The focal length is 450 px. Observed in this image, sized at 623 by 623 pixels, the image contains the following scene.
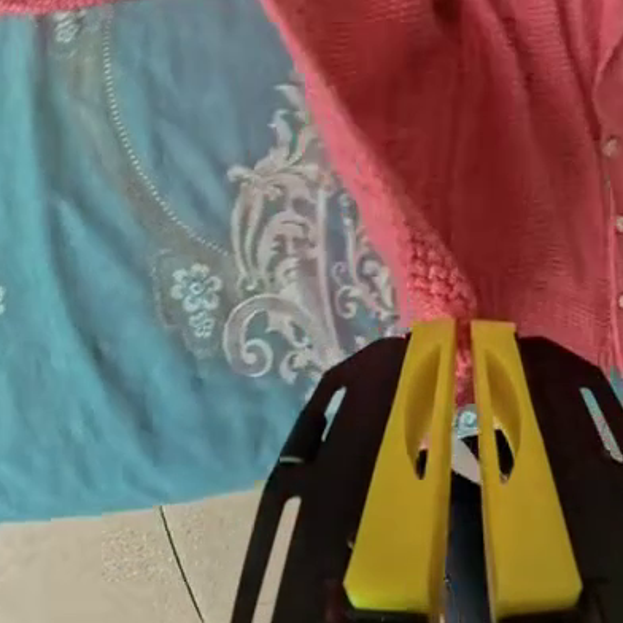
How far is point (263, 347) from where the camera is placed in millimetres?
379

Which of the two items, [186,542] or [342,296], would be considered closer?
[342,296]

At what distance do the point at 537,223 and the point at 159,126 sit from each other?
339mm

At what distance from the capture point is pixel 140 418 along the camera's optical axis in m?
0.366

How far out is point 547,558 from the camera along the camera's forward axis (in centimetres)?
5.6

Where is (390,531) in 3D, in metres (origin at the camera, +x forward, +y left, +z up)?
(0.069, -0.011, -0.037)

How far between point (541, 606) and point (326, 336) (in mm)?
336

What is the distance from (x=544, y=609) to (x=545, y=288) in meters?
0.401

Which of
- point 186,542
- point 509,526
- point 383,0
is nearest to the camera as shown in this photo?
point 509,526

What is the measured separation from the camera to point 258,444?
1.283 ft

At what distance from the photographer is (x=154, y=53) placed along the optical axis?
32.2 centimetres

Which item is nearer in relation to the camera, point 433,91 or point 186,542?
point 433,91

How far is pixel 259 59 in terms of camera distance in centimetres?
33.8

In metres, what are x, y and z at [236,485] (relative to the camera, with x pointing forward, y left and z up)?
(0.394, 0.075, -0.153)

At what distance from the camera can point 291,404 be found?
1.281 ft

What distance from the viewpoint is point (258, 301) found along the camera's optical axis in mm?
372

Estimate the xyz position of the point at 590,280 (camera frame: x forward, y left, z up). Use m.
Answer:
(0.406, -0.289, 0.037)

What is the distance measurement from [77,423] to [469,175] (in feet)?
1.270

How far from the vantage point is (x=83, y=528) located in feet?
3.321

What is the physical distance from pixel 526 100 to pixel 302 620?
0.418 m

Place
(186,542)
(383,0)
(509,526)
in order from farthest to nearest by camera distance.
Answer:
(186,542) > (383,0) > (509,526)

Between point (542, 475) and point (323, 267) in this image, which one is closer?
point (542, 475)

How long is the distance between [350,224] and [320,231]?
0.086ft
